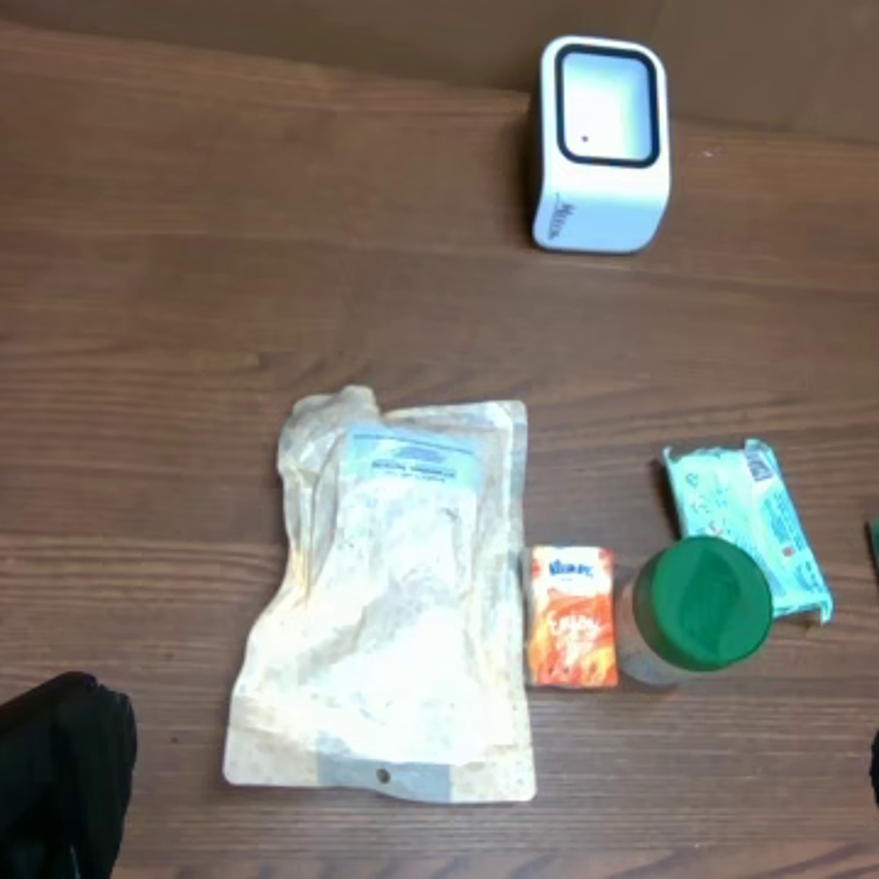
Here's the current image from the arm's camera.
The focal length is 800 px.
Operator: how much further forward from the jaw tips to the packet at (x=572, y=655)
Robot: around 26.4cm
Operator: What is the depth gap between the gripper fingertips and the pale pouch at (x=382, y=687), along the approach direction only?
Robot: around 23.8cm
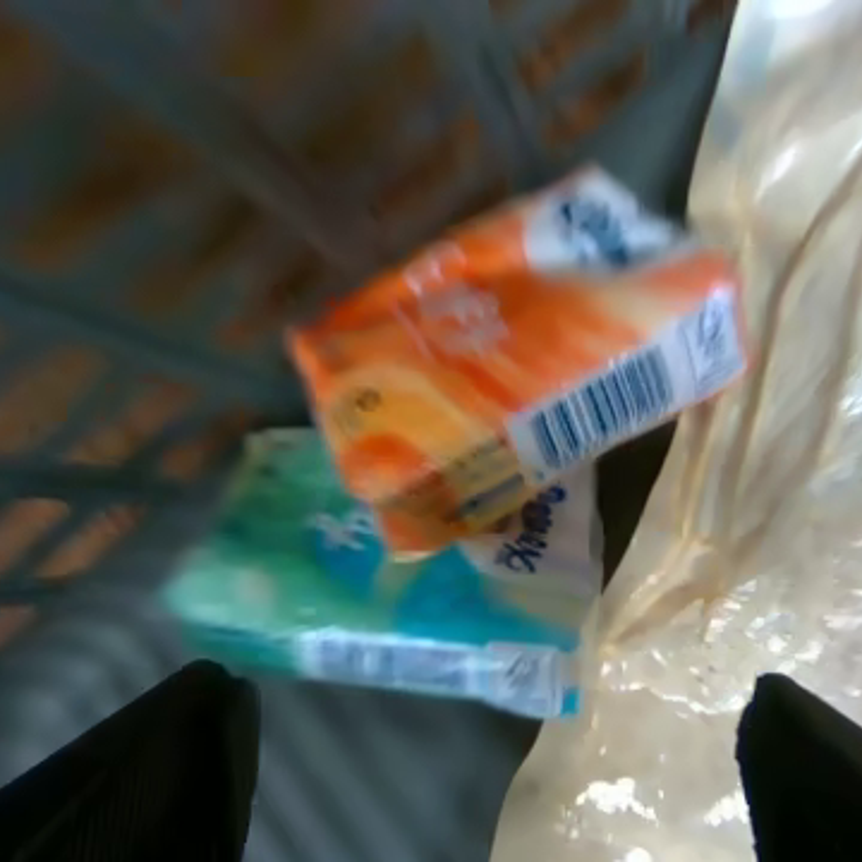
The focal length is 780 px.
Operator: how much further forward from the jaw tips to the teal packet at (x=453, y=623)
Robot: around 3.3cm
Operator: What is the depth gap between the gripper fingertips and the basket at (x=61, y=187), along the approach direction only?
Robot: around 2.8cm
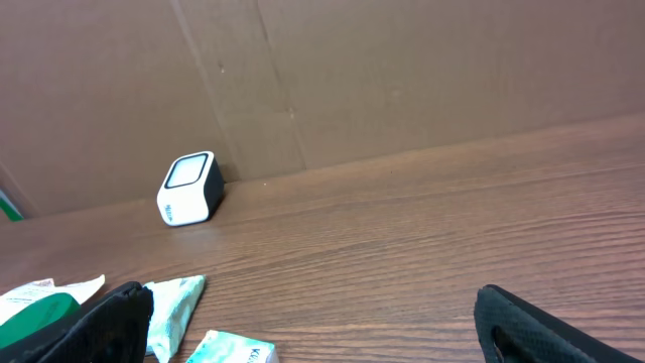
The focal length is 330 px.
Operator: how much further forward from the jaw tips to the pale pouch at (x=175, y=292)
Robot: around 21.5cm
